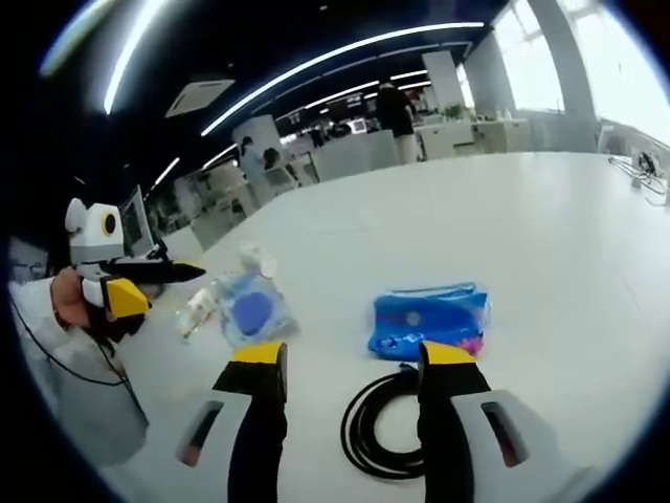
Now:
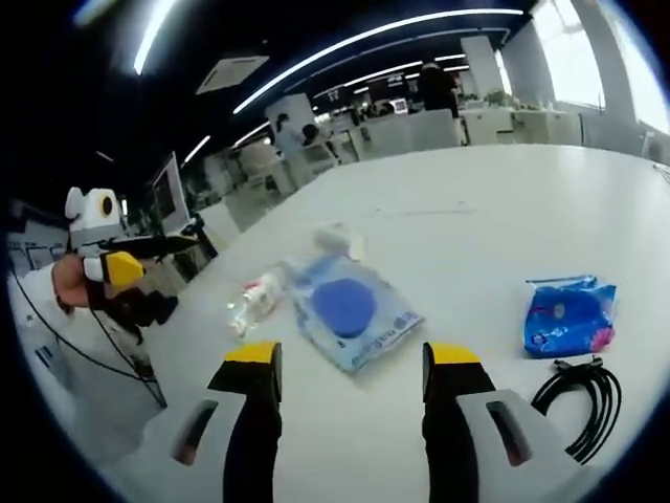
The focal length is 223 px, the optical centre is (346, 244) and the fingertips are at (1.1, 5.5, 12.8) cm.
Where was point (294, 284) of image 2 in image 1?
[223, 297]
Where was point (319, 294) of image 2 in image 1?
[238, 305]
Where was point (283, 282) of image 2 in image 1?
[215, 295]
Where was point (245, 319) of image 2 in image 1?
[188, 324]
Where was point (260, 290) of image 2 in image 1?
[197, 302]
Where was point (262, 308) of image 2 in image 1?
[200, 316]
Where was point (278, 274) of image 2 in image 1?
[212, 289]
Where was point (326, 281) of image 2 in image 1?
[244, 294]
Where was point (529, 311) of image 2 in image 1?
[376, 318]
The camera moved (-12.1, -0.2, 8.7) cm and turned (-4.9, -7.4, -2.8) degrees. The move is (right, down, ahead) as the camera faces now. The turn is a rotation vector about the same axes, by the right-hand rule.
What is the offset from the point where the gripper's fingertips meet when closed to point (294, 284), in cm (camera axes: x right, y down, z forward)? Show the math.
Match in image 1: (223, 297)
Lens distortion: too large to triangulate
Depth by eye ≈ 35.8 cm
Right of the camera ≈ -8.6 cm
Down from the camera ≈ 6.6 cm
From the fingertips = (right, down, depth) - fingertips = (-8.6, 6.6, 35.8) - (1.1, 5.5, 12.8) = (-9.7, 1.1, 23.0) cm
Would the fingertips close on that exact spot? no
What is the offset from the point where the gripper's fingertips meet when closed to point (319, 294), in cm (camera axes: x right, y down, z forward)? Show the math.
Match in image 1: (238, 305)
Lens distortion: too large to triangulate
Depth by eye ≈ 32.1 cm
Right of the camera ≈ -4.0 cm
Down from the camera ≈ 7.4 cm
From the fingertips = (right, down, depth) - fingertips = (-4.0, 7.4, 32.1) - (1.1, 5.5, 12.8) = (-5.1, 1.9, 19.3) cm
Would the fingertips close on that exact spot? no
